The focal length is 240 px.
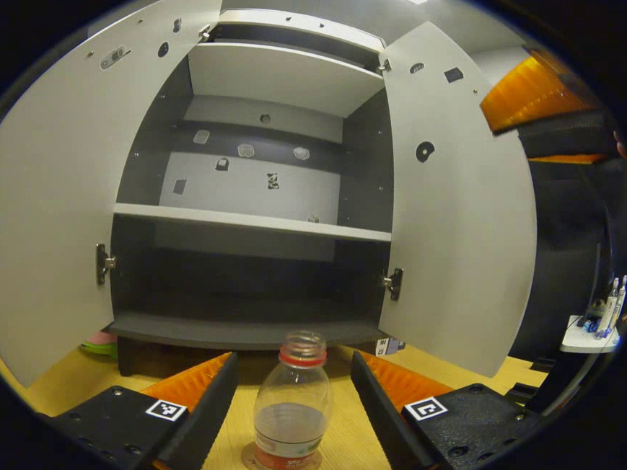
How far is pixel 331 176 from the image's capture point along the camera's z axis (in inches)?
26.18

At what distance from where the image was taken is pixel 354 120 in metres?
0.61

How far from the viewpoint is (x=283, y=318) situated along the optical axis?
1.335 feet

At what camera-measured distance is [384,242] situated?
0.43 m

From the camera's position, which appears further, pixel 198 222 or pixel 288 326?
pixel 288 326

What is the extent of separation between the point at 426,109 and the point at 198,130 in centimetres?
56.0

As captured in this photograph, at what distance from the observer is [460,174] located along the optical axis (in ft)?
0.93

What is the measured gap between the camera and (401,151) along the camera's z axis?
411 mm

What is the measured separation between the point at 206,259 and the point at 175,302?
14.6 centimetres

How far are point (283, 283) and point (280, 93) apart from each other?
620mm

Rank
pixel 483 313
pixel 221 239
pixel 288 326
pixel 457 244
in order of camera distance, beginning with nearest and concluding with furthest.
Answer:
pixel 483 313
pixel 457 244
pixel 288 326
pixel 221 239

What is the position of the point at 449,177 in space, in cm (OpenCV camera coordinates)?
(21.2, -10.2, 30.4)

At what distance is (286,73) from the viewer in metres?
0.46

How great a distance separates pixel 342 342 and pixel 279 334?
0.348 ft

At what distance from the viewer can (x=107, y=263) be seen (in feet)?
0.71

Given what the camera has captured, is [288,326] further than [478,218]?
Yes

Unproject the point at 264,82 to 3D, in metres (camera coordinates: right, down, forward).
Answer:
(-0.124, -0.486, 0.500)

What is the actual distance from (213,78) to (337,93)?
0.35 m

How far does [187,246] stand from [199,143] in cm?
31.8

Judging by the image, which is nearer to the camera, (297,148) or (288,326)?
(288,326)

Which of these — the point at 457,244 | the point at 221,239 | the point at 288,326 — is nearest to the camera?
the point at 457,244

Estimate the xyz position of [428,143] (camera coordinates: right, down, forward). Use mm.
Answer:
(205, -182, 340)

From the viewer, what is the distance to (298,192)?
634 mm
